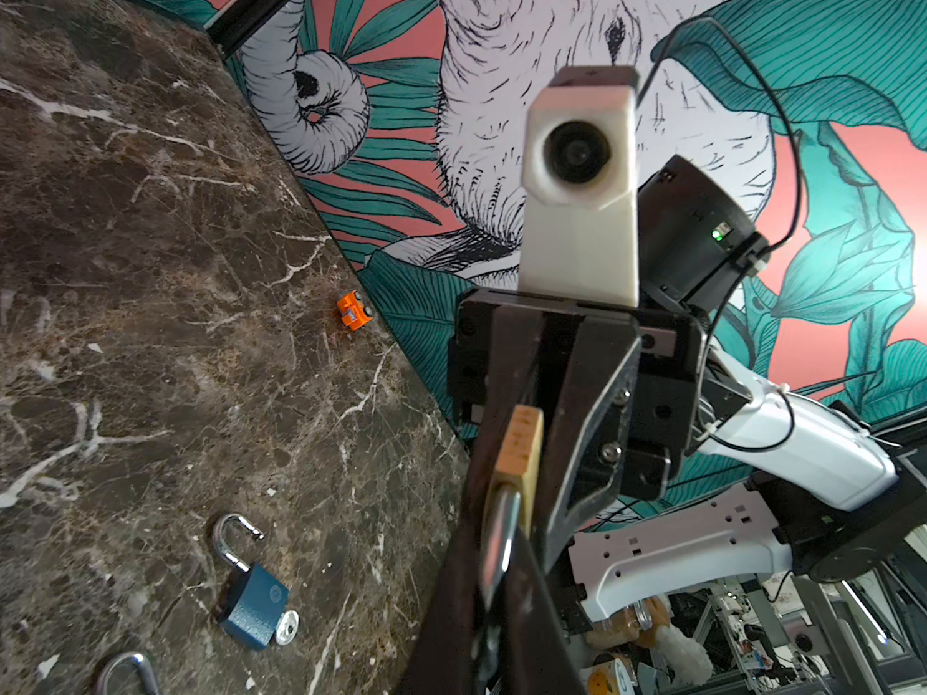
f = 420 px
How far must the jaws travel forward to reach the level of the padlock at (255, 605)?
4.2 inches.
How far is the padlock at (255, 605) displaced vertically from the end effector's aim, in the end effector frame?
8.0 inches down.
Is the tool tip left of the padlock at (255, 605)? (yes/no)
No.
